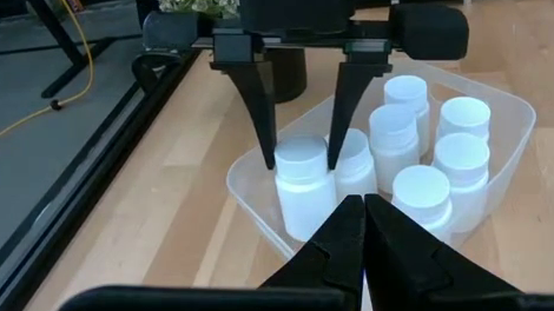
Given the basket near column 509, row 125 and the surface at column 152, row 152, the farther one from the lens is the surface at column 152, row 152.
Along the camera's viewing axis, the pill bottles near column 444, row 160 is 24.5 centimetres out.
The 3D distance between the pill bottles near column 444, row 160 and the surface at column 52, row 198 comes to 187.5 centimetres.
In this photo, of the surface at column 311, row 119 and the surface at column 31, row 15, the more distant one is the surface at column 31, row 15.
The straight-line distance between the basket near column 509, row 125 and the surface at column 152, row 152 is 36.7 centimetres.
